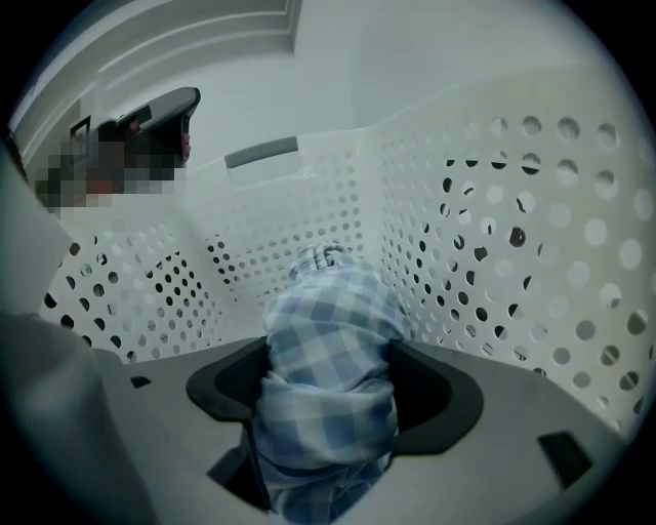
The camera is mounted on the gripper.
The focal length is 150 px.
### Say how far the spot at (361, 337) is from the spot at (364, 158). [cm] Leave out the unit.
18.9

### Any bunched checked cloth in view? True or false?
true

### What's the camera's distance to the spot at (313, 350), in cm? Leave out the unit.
7.0

